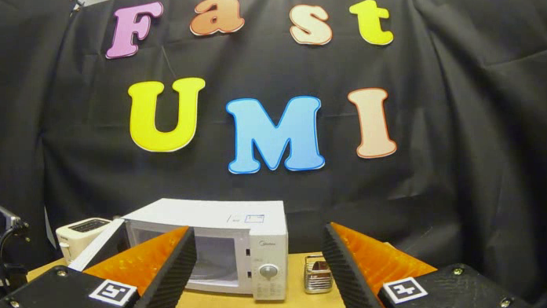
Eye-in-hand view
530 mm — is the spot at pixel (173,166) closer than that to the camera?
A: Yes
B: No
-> B: No
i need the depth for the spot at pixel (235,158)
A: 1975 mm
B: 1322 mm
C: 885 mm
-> C: 885 mm
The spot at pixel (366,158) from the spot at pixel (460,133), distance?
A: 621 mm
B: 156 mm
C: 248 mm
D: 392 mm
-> D: 392 mm
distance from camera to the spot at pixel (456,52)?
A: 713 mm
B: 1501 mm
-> A: 713 mm
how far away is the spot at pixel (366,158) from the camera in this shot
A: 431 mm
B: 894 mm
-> B: 894 mm
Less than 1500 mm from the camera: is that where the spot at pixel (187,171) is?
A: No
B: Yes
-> B: Yes
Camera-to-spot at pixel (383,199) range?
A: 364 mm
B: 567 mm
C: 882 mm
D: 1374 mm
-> C: 882 mm
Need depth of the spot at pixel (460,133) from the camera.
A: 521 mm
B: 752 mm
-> B: 752 mm
